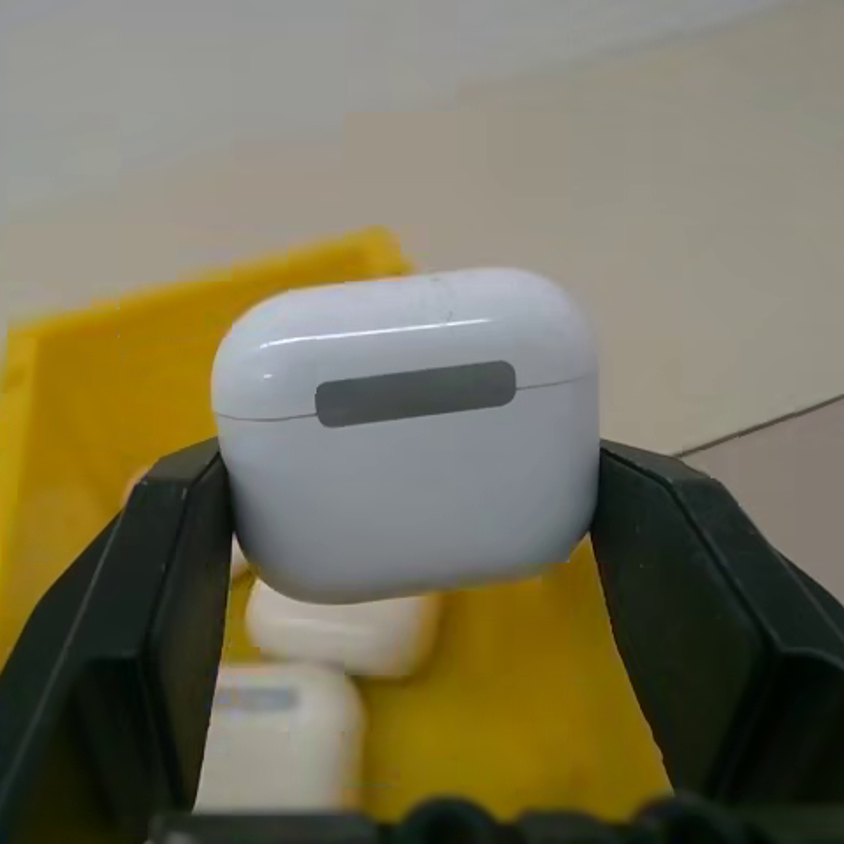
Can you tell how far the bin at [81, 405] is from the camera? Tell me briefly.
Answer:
Roughly 19.7 centimeters.
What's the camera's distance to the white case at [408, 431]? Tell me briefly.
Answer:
The depth is 8.7 centimeters.
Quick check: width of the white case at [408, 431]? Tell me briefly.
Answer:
roughly 4.9 centimeters
